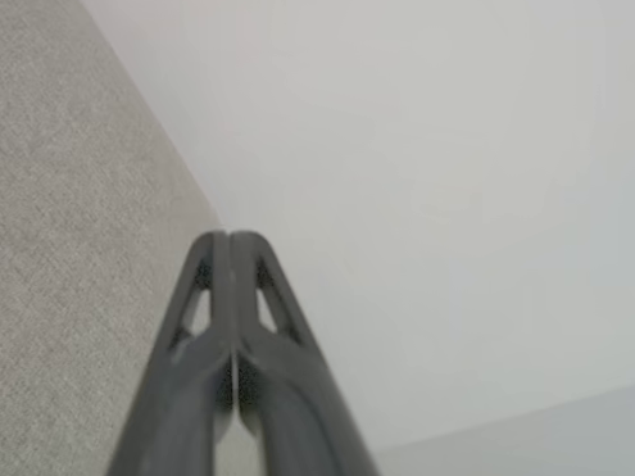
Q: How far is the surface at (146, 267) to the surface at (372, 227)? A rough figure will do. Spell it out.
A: Forty-two centimetres.
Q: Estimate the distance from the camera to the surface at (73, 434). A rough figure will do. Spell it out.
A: Twenty-four centimetres.
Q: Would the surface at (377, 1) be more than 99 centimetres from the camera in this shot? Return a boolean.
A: False
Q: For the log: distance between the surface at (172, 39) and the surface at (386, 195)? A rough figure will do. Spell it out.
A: Twenty-eight centimetres.
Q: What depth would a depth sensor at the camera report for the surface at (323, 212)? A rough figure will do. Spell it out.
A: Seventy centimetres.
